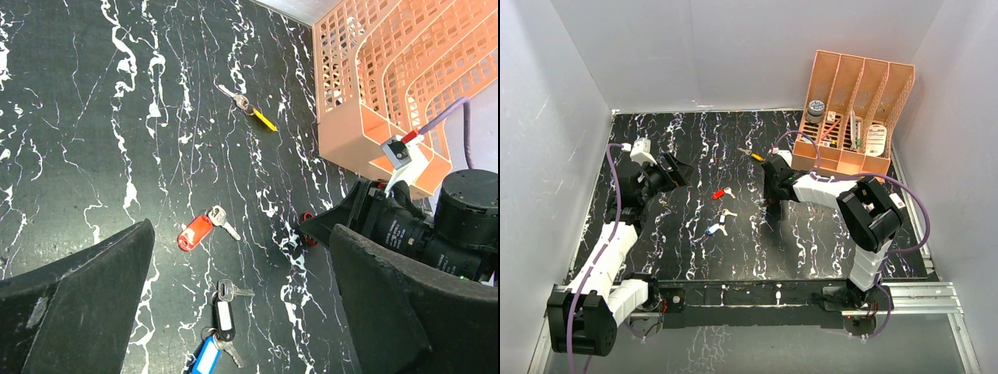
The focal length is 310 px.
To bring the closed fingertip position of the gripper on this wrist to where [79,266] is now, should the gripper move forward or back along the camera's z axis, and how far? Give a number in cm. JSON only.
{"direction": "back", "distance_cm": 6.2}

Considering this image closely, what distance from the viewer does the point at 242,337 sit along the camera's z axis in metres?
0.346

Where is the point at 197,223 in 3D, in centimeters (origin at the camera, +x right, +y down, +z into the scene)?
(-5.2, 3.9, 35.1)

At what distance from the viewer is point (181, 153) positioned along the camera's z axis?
1.206 ft

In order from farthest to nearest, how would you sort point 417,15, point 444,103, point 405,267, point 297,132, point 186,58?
point 444,103, point 417,15, point 297,132, point 186,58, point 405,267

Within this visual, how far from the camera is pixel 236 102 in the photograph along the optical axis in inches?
17.59

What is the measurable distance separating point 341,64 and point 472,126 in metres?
0.402

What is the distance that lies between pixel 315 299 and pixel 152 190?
272 millimetres

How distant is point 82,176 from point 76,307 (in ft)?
0.801

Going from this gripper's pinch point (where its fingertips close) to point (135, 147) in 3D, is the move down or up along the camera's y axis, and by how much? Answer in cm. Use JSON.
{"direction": "up", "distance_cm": 6.5}

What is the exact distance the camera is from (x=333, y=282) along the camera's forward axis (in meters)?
0.459

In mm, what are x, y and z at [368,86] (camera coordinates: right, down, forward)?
(248, -201, 598)

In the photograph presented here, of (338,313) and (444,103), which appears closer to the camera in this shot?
(338,313)

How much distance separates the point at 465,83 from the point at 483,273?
1.839 feet

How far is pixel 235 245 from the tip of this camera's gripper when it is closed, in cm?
23.3

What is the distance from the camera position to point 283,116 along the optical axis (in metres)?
0.502

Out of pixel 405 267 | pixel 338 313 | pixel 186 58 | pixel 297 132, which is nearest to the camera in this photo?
pixel 405 267

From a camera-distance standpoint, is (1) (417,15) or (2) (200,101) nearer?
(2) (200,101)

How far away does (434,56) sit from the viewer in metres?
0.582

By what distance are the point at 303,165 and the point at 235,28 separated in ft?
0.822

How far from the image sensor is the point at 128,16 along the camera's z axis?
0.379m

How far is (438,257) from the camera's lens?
0.999 feet

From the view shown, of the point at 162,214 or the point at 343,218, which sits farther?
the point at 343,218

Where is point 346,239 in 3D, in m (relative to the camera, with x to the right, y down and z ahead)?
(0.042, 0.020, 0.123)

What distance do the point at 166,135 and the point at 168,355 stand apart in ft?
0.776

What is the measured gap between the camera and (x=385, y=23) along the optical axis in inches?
23.41

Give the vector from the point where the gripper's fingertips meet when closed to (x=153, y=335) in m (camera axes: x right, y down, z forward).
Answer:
(-0.084, 0.122, 0.142)
